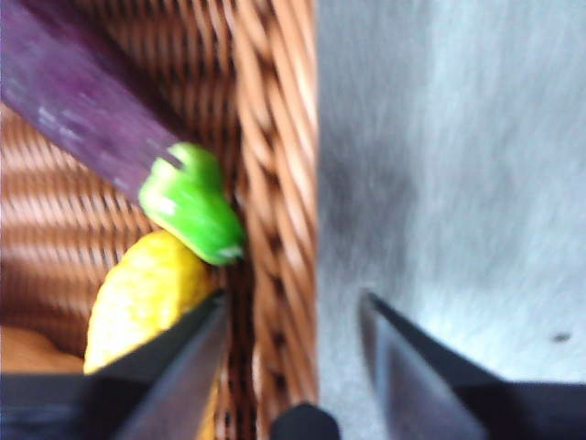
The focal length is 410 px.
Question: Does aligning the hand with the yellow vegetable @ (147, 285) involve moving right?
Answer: no

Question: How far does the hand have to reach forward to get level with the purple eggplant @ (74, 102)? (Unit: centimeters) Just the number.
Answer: 0.6

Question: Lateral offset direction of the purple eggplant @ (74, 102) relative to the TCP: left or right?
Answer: left

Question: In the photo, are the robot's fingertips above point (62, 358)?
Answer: yes

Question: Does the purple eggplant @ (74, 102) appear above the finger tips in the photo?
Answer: yes

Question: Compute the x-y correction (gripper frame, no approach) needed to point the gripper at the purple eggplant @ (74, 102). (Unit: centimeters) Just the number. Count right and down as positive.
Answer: -6.4, -6.1

